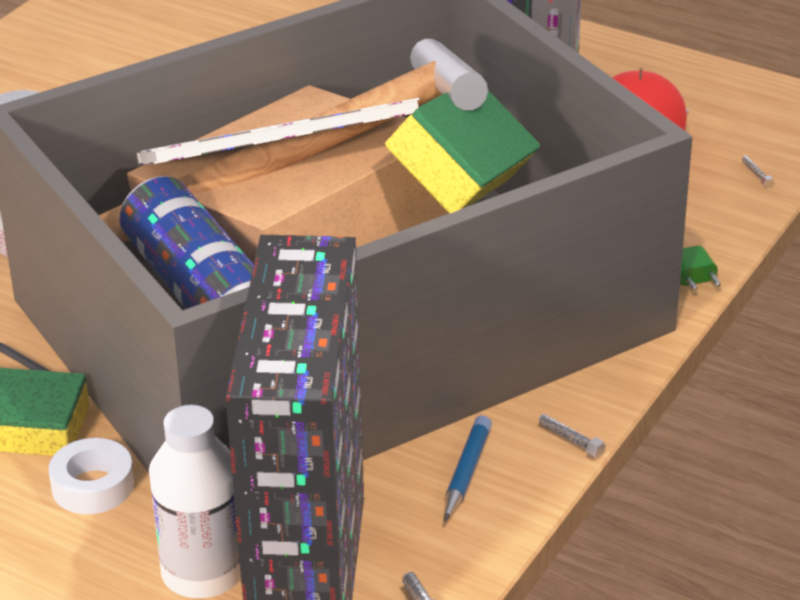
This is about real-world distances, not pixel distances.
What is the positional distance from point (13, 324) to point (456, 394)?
35.0 centimetres

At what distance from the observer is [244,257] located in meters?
1.357

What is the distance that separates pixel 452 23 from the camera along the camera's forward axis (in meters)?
1.635

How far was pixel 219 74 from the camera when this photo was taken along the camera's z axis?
153.8 centimetres

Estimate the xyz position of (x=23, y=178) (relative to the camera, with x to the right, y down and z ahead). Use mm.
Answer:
(-262, -85, 1430)

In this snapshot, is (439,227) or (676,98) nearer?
(439,227)

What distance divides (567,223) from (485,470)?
0.177m

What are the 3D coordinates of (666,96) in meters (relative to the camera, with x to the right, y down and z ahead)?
(0.215, -0.164, 1.657)

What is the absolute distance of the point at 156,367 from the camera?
4.295ft

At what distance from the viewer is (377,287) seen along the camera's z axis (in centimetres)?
133.0

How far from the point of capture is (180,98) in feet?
5.021

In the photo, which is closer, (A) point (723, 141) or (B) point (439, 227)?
(B) point (439, 227)

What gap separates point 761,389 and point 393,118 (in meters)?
1.331

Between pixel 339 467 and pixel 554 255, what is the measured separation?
0.963 feet

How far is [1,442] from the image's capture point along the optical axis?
1.414 m

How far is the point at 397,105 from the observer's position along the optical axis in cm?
141.0
